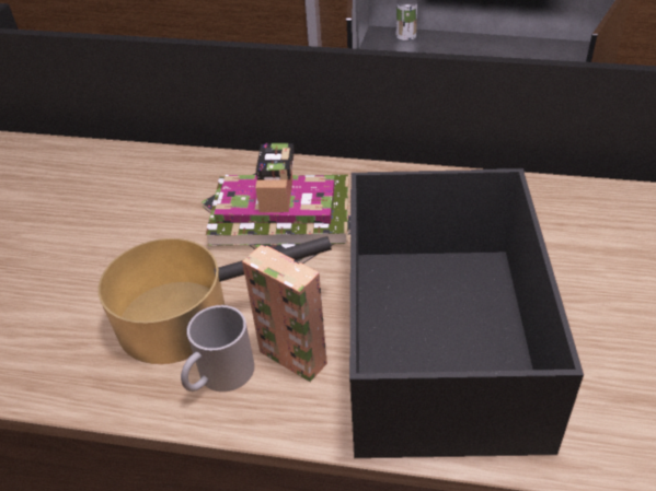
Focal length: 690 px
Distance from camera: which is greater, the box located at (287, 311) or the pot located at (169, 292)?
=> the pot
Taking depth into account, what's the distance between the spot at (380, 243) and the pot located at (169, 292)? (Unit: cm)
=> roughly 35 cm
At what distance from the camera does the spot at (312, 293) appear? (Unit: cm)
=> roughly 88 cm
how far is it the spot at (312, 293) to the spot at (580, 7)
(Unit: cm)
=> roughly 169 cm
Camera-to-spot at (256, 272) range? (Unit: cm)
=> roughly 89 cm
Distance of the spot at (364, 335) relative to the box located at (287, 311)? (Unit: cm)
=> roughly 18 cm
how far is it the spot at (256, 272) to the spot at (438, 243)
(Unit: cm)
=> roughly 37 cm
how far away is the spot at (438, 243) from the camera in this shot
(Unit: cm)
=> roughly 113 cm
